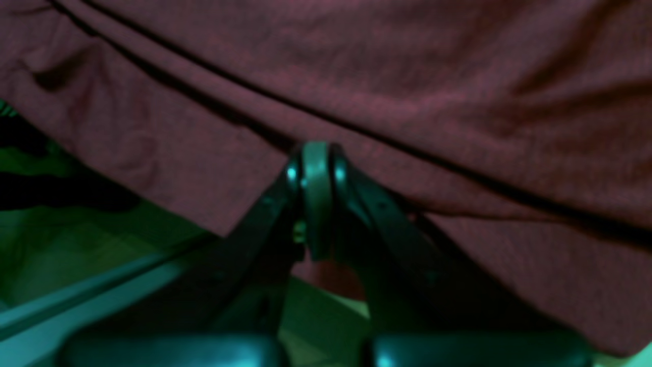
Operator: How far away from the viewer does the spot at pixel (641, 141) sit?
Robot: 5.2 inches, roughly.
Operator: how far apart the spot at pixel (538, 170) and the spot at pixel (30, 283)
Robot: I'd say 60.5 inches.
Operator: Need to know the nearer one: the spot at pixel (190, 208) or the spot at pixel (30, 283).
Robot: The nearer one is the spot at pixel (190, 208).
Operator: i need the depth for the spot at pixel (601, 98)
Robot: That's 5.2 inches.
